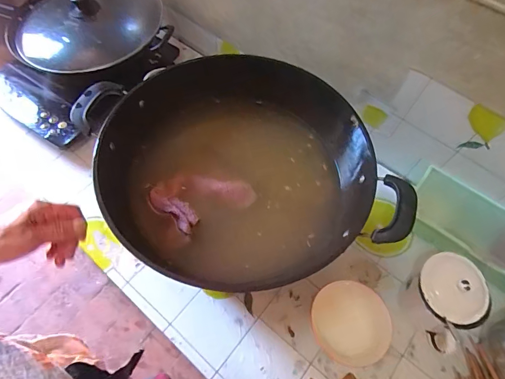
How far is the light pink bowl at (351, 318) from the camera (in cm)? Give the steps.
Opposite edges: (350, 280), (350, 367)
Physical size ≈ 13.3 cm
Size in pixels = 367 − 280 = 87 px
Focal length ≈ 360 px
Depth = focal length × physical size ÷ size in pixels = 360 × 13.3 ÷ 87 = 55.0 cm
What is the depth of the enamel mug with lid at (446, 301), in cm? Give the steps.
Opposite edges: (418, 260), (481, 326)
Physical size ≈ 13.5 cm
Size in pixels = √((481 − 418)² + (326 − 260)²) = 91 px
Depth = focal length × physical size ÷ size in pixels = 360 × 13.5 ÷ 91 = 53.4 cm
